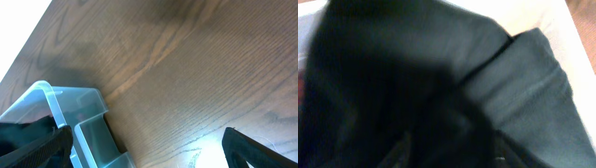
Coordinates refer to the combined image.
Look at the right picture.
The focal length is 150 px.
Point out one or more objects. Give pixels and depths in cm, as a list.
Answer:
- container wall (525, 18): 28.6 cm

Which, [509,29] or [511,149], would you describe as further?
[509,29]

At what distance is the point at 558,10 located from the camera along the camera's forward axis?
1.013 ft

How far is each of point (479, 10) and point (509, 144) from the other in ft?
0.811

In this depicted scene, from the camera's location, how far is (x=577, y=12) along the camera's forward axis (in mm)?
325

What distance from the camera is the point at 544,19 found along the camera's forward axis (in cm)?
29.8

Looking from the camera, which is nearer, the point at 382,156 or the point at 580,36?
the point at 382,156

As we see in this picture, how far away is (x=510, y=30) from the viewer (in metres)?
0.276

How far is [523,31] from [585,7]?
7.38 inches

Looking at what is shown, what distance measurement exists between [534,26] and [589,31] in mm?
149

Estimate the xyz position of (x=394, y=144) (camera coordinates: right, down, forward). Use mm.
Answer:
(-26, 29, 73)

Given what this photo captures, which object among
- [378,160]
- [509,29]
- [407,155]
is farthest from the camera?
[509,29]

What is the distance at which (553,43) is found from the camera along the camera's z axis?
11.73 inches

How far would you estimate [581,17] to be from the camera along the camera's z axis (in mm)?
327

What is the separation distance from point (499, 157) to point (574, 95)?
31.8cm

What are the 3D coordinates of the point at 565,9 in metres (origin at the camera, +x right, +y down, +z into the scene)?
(0.248, -0.158, 0.315)

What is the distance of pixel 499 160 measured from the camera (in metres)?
0.083

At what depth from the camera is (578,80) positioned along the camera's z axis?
1.013ft
